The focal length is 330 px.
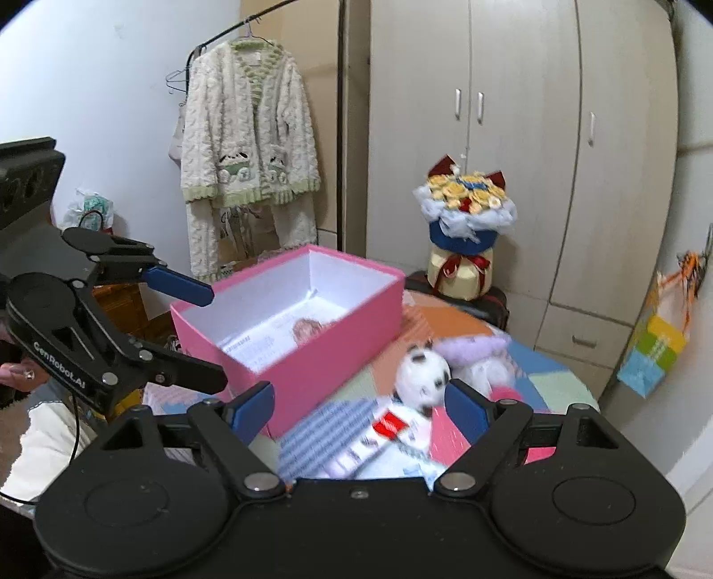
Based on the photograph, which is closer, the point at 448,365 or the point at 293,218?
the point at 448,365

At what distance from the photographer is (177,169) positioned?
4.655 feet

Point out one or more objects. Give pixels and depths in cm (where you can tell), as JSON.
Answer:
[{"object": "pink box", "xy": [312, 352], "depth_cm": 36.8}, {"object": "pink floral cloth", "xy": [308, 328]}, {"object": "white panda plush", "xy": [421, 372], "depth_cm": 38.2}, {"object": "flower bouquet", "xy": [464, 232], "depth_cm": 79.7}, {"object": "hanging cardigan", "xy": [245, 156], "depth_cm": 104.9}, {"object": "purple plush", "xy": [475, 352], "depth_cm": 42.5}]

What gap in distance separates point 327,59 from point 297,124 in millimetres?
339

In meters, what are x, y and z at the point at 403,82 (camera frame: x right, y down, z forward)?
(0.151, -0.773, 0.919)

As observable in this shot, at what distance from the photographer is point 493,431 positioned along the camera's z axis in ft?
0.25

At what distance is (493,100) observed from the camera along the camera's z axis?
81.7cm

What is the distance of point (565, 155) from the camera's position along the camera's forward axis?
78.5cm

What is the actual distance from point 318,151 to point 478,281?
89.6 centimetres

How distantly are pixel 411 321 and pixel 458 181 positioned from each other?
0.46 metres

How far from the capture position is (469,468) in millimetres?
61

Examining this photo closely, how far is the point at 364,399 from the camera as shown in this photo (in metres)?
0.43

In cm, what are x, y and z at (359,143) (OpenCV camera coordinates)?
(0.7, -71.5, 128.5)

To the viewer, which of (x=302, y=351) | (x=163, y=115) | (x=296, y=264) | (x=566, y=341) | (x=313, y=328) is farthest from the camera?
(x=163, y=115)

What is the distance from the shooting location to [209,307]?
0.47 m

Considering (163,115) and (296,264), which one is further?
(163,115)

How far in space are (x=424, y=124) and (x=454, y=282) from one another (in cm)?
53.8

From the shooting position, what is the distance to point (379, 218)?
1.20 metres
